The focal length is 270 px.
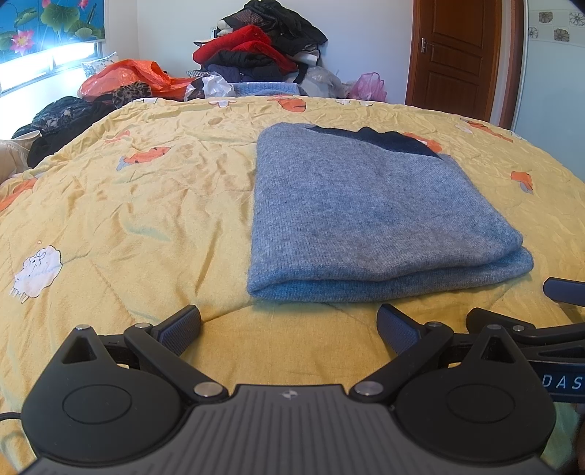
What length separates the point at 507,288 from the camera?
15.2 cm

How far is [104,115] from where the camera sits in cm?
52.7

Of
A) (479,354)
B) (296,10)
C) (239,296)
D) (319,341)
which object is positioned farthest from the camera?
(296,10)

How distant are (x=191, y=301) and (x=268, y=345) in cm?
5.4

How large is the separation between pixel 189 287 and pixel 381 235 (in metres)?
0.13

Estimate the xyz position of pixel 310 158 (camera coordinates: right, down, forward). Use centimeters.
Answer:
(1.7, -6.8, 21.2)

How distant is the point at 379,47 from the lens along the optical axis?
1785 millimetres

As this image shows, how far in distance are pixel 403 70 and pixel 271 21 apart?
1200 mm

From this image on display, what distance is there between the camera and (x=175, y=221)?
211 mm

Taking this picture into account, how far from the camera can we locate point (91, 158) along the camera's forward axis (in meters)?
0.34

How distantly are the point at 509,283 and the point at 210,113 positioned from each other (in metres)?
0.56

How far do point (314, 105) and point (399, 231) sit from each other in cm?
49.5

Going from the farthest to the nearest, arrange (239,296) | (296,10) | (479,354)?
(296,10) > (239,296) > (479,354)

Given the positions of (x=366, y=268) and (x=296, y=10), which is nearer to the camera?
(x=366, y=268)

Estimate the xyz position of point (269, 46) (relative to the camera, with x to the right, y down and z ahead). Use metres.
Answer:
(-0.126, -1.260, 1.417)

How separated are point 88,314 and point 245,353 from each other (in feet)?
0.34

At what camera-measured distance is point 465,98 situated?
1850 millimetres

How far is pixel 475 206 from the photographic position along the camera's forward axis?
0.565 feet

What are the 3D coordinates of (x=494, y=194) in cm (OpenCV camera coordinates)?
(25.7, -6.1, 26.8)

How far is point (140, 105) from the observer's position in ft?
1.87

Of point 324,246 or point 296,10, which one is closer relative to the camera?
point 324,246

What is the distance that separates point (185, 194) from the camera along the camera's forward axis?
0.25 metres

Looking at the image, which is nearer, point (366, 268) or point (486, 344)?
point (486, 344)
